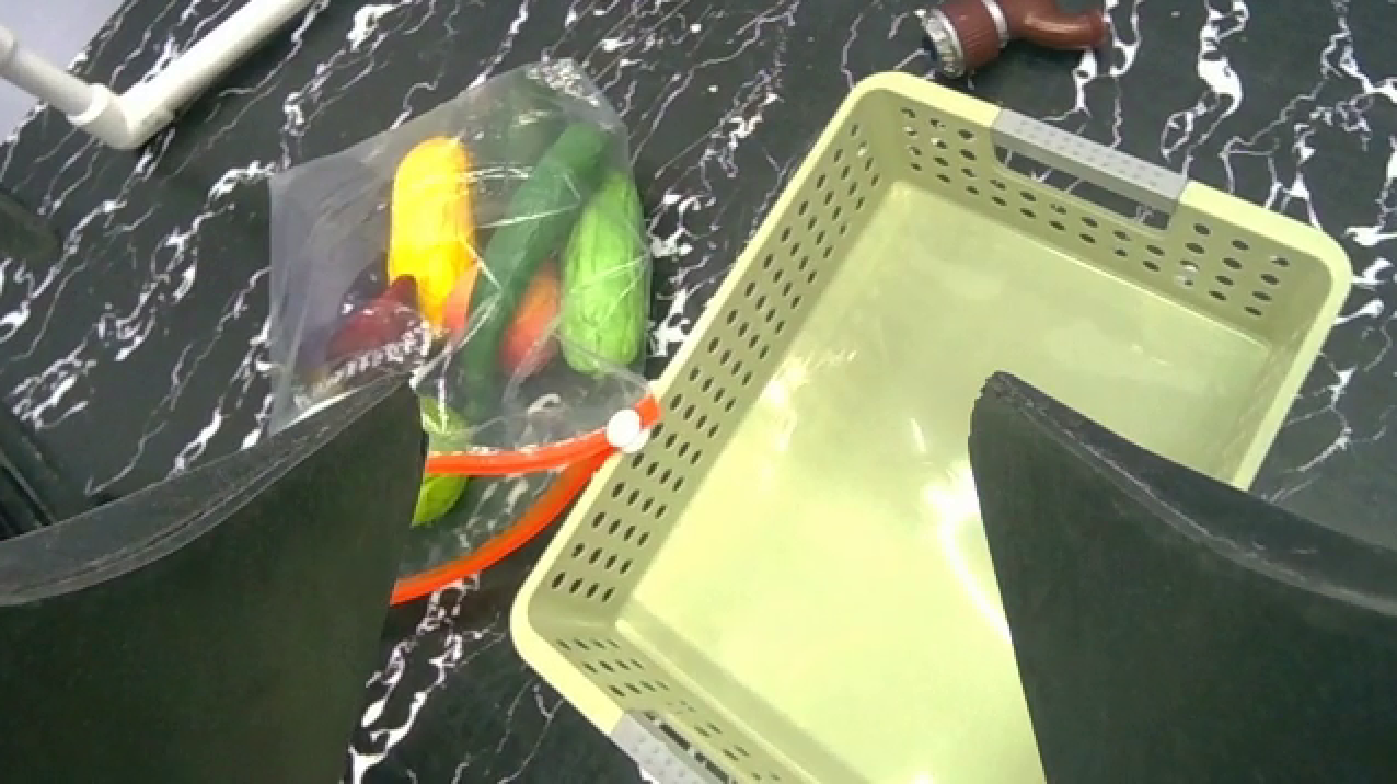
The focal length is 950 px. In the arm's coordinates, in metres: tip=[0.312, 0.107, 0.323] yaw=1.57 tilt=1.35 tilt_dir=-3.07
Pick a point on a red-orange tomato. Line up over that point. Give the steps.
Red-orange tomato: at (528, 347)
Spot straight below the gripper: (913, 616)
Error right in the image ≈ -0.155 m
Error up in the image ≈ 0.117 m
Image right, in the arm's axes = (cos(yaw), sin(yaw)) = (cos(1.57), sin(1.57)) = (0.001, 1.000)
Image up, in the arm's axes = (-sin(yaw), cos(yaw)) = (-1.000, 0.001)
Move = error right · image right + error up · image up = -0.155 · (0.001, 1.000) + 0.117 · (-1.000, 0.001) = (-0.117, -0.155) m
New position = tip + move = (0.312, 0.107) + (-0.117, -0.155) = (0.195, -0.048) m
Length of the move = √((-0.117)² + (-0.155)²) = 0.194 m
Already lined up (within 0.02 m)? 0.194 ≥ 0.02, so no
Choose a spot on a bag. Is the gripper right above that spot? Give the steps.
Bag: at (463, 268)
Spot straight below the gripper: (913, 616)
Error right in the image ≈ -0.209 m
Error up in the image ≈ 0.178 m
Image right, in the arm's axes = (cos(yaw), sin(yaw)) = (cos(1.57), sin(1.57)) = (0.001, 1.000)
Image up, in the arm's axes = (-sin(yaw), cos(yaw)) = (-1.000, 0.001)
Move = error right · image right + error up · image up = -0.209 · (0.001, 1.000) + 0.178 · (-1.000, 0.001) = (-0.178, -0.209) m
New position = tip + move = (0.312, 0.107) + (-0.178, -0.209) = (0.134, -0.102) m
Length of the move = √((-0.178)² + (-0.209)²) = 0.275 m
Lined up (within 0.02 m)? 0.275 ≥ 0.02, so no
